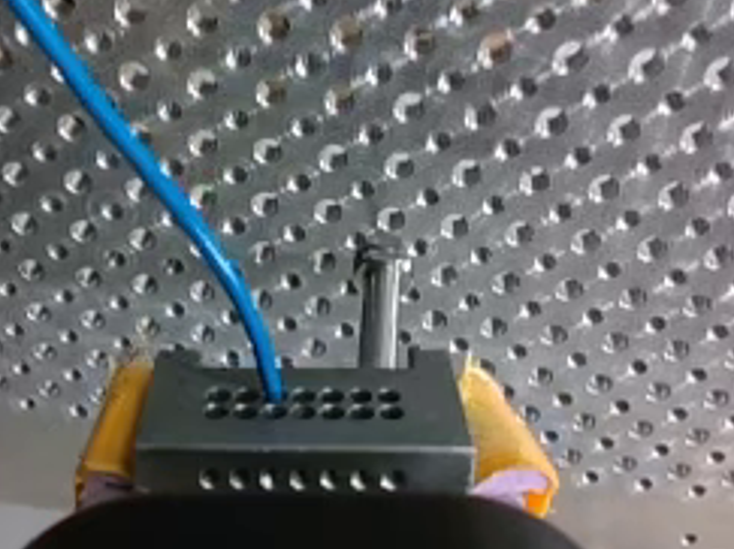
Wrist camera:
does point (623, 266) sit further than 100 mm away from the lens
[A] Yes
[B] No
A
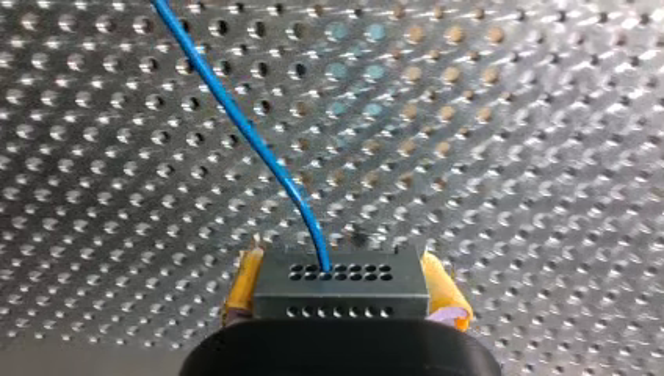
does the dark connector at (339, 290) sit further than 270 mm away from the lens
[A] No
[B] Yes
A
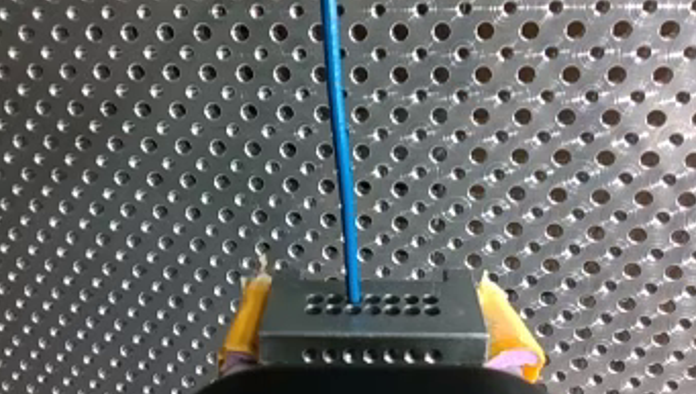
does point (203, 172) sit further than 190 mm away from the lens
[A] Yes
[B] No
A
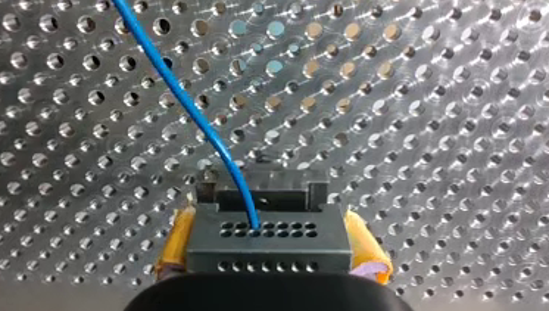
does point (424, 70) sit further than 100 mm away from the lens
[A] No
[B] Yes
B
